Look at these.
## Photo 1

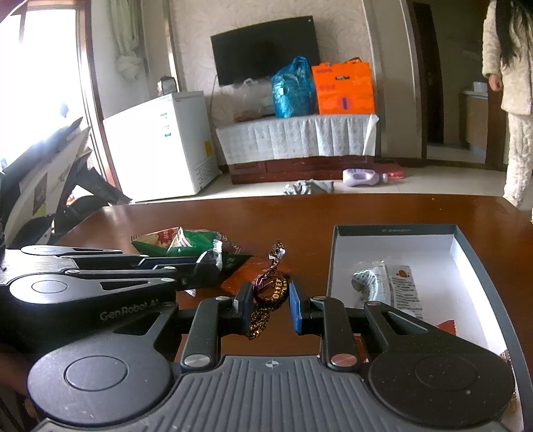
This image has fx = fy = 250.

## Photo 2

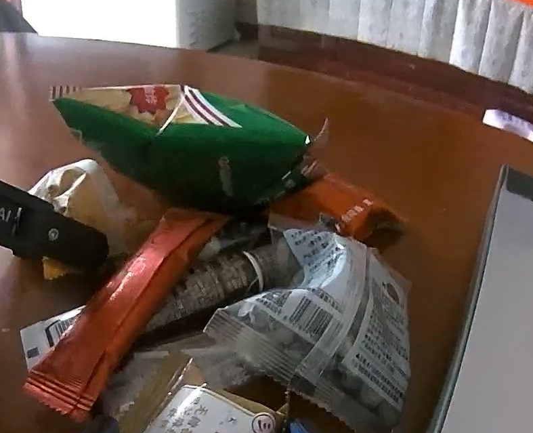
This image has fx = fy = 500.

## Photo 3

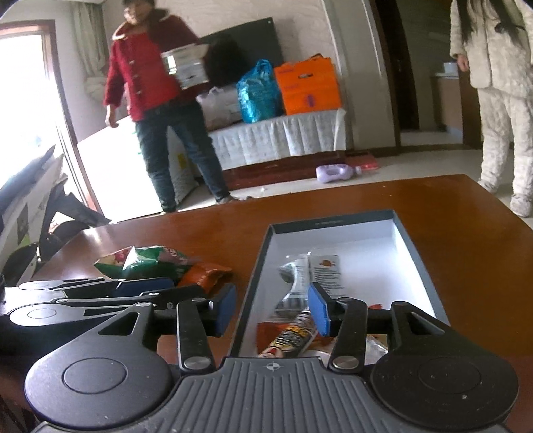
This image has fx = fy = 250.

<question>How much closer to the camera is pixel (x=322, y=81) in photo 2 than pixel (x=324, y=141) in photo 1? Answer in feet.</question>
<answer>4.0 ft</answer>
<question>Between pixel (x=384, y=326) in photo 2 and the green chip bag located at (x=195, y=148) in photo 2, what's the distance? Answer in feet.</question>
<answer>about 0.4 ft</answer>
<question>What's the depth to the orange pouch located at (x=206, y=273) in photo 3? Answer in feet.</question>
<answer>about 1.0 ft</answer>
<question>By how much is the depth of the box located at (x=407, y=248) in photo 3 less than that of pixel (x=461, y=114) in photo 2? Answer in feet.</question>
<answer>0.7 ft</answer>
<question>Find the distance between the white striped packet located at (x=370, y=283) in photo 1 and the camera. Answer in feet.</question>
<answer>about 0.7 ft</answer>
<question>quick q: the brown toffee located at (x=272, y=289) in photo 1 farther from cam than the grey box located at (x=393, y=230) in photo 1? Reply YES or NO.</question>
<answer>NO</answer>
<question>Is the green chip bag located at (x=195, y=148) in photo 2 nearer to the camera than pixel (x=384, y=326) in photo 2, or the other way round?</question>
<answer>pixel (x=384, y=326) in photo 2</answer>
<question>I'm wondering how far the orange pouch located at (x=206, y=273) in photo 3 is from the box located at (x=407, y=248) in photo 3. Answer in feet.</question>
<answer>about 0.8 ft</answer>
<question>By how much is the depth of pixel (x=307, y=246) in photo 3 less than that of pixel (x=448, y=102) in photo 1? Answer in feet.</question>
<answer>7.1 ft</answer>
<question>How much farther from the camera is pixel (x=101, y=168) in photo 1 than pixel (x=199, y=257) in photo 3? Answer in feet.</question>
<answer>5.1 ft</answer>
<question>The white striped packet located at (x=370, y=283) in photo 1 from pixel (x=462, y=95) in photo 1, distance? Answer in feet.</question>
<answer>about 12.2 ft</answer>
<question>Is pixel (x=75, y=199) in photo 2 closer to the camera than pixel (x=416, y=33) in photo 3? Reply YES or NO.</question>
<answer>YES</answer>
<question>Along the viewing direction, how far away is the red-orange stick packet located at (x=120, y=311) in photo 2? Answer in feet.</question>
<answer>about 0.6 ft</answer>
